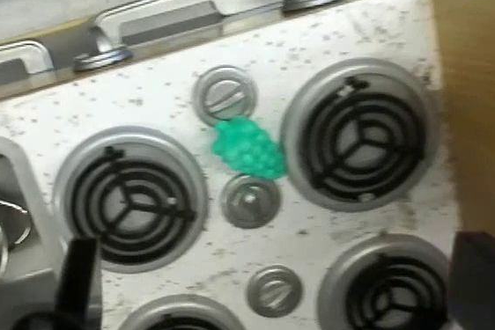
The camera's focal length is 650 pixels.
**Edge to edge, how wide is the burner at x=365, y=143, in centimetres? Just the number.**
12.6

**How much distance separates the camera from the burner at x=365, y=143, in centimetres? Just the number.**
52.9

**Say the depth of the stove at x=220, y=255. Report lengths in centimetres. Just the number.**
57.7

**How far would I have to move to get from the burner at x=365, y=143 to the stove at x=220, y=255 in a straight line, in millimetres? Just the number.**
158

